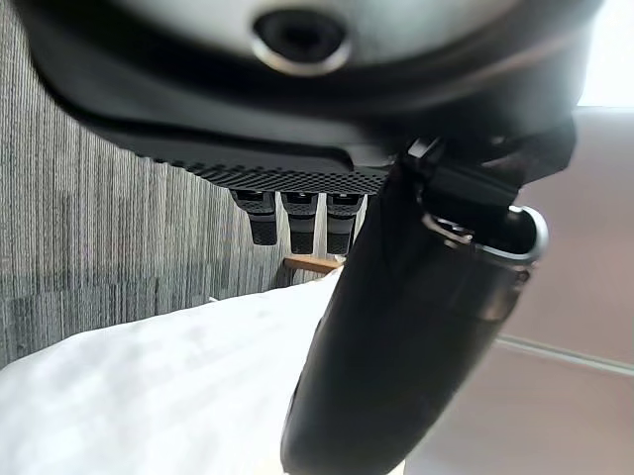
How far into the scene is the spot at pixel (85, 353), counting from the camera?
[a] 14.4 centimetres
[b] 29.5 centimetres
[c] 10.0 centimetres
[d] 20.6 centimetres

b

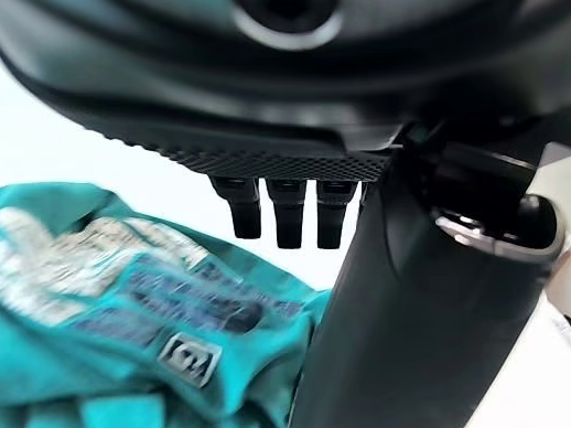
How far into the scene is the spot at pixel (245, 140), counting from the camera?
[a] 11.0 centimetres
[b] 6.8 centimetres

b

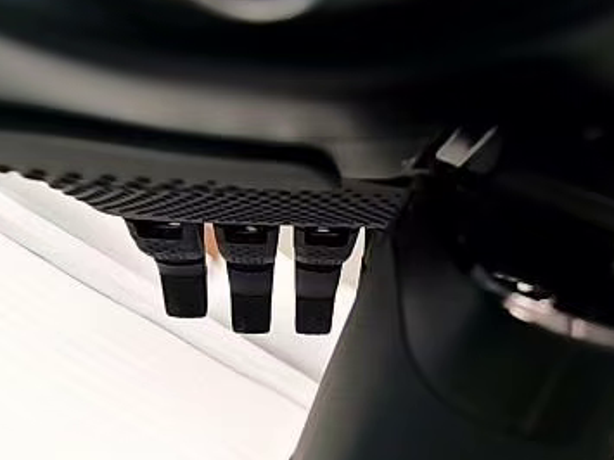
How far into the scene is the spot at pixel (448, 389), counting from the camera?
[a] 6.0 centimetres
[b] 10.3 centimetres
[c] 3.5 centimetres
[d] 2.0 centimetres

a

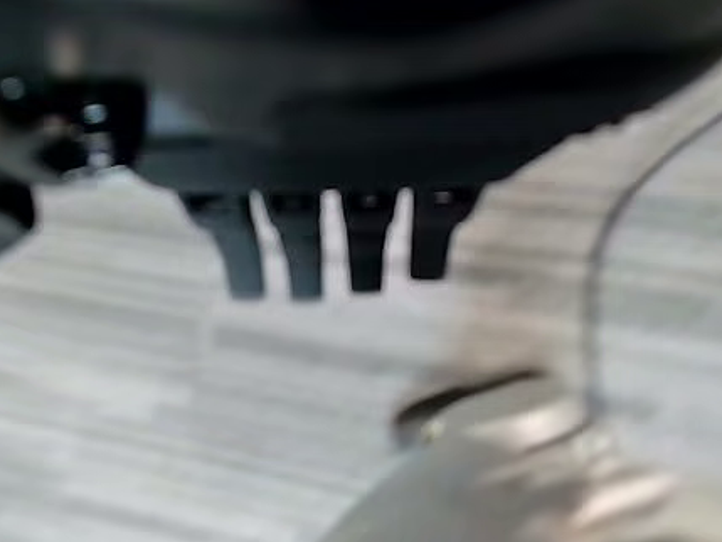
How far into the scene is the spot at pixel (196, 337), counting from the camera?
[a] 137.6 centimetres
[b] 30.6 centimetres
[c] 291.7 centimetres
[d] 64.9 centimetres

d

